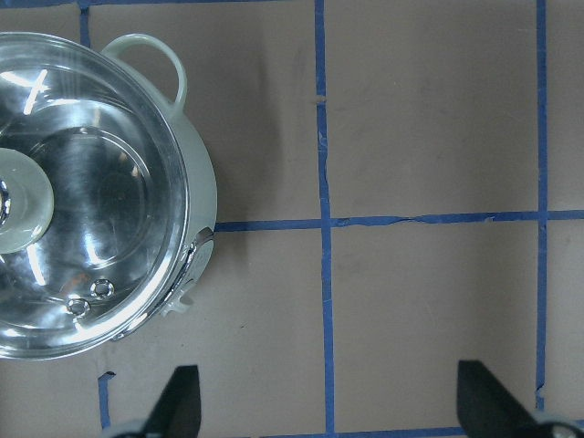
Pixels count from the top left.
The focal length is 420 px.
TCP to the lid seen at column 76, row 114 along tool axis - 24.6 centimetres
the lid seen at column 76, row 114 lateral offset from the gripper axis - 21.4 centimetres left
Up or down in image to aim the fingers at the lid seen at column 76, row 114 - Up
